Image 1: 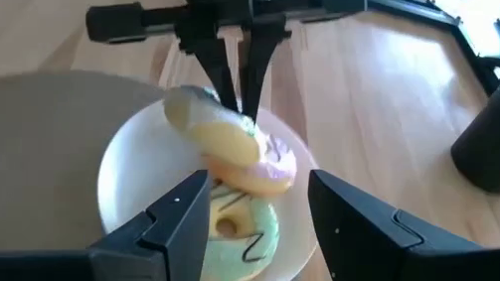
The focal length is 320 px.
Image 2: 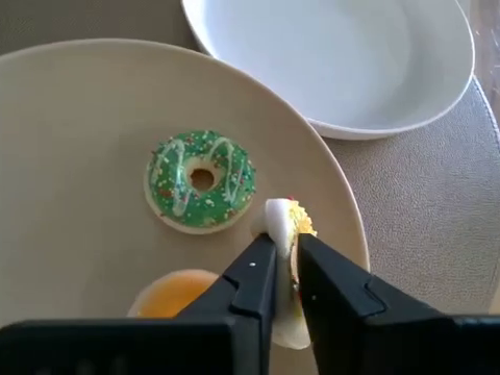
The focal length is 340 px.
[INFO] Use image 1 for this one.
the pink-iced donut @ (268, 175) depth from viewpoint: 0.242 meters.
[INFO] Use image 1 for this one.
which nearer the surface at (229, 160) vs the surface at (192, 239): The surface at (192, 239).
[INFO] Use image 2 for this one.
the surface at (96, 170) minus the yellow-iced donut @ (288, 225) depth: 0.060 meters.
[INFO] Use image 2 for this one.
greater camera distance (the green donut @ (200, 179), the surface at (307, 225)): The green donut @ (200, 179).
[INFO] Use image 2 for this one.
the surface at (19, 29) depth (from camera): 0.194 meters.
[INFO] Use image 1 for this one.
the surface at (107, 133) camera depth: 0.296 meters.
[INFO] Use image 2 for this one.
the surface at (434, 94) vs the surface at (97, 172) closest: The surface at (97, 172).
